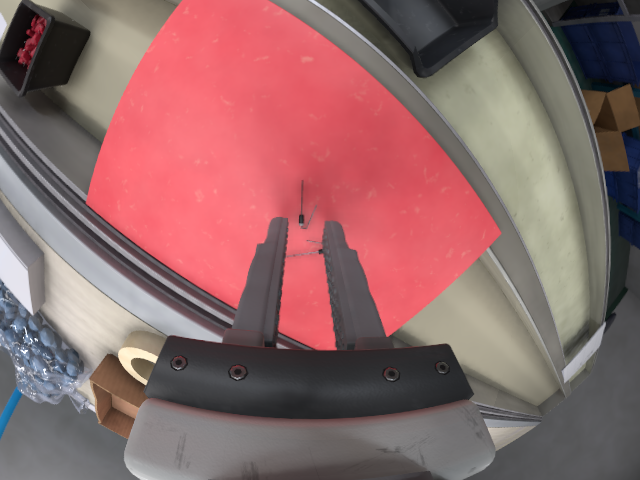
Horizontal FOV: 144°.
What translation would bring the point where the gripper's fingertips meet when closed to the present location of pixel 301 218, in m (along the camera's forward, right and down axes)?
(0.014, -0.004, -0.009)

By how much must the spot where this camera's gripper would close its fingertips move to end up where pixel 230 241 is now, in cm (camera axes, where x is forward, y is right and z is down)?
(2.3, -6.1, 0.7)

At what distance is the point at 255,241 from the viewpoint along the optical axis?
19.2cm

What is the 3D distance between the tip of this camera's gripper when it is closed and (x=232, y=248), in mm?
67

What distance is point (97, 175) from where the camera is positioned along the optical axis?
15.4 centimetres

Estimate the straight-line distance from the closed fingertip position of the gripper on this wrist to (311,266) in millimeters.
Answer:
47

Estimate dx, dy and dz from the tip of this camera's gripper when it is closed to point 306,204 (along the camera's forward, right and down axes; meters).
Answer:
(0.013, 0.000, -0.019)

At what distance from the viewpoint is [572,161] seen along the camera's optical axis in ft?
0.750

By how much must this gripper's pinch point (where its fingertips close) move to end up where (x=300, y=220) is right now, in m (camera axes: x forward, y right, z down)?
(0.014, -0.004, -0.008)

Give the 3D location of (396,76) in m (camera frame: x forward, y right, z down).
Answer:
(0.145, 0.053, -0.112)

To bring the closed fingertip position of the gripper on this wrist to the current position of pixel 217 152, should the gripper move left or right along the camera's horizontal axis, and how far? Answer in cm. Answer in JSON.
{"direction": "left", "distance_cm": 6.1}

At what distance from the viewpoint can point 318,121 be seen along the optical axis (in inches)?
6.05

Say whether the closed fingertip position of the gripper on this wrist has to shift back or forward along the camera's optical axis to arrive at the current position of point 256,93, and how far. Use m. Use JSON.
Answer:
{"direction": "back", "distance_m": 0.026}

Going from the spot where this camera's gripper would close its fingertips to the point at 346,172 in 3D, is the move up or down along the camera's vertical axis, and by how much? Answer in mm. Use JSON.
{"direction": "up", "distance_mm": 40}

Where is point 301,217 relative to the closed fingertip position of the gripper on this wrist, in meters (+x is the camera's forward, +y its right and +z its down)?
(0.013, -0.004, -0.010)

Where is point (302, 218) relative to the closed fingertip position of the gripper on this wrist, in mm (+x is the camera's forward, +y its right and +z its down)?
(14, -3, -9)

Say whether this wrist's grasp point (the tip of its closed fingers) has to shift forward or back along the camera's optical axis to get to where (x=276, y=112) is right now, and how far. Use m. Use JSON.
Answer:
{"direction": "back", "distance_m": 0.019}
